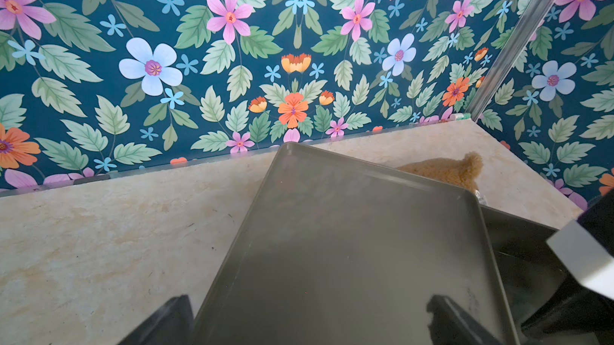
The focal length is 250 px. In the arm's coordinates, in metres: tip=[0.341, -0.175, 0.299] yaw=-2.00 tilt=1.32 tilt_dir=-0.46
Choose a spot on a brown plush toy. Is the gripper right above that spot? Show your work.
Brown plush toy: at (458, 172)
Going straight down, the gripper lands: below the picture
Offset right in the picture ≈ 0.233 m
Offset up in the picture ≈ 0.242 m
Picture right, in the arm's axes = (cos(yaw), sin(yaw)) = (cos(-2.00), sin(-2.00)) = (-0.416, -0.909)
Picture up, in the arm's axes = (-sin(yaw), cos(yaw)) = (0.909, -0.416)
Move = offset right · picture right + offset up · picture up = 0.233 · (-0.416, -0.909) + 0.242 · (0.909, -0.416) = (0.123, -0.312) m
Goal = tip + move = (0.341, -0.175) + (0.123, -0.312) = (0.464, -0.487) m
Distance to move = √(0.123² + (-0.312)²) = 0.335 m
Lined up (within 0.02 m)? 0.335 ≥ 0.02, so no
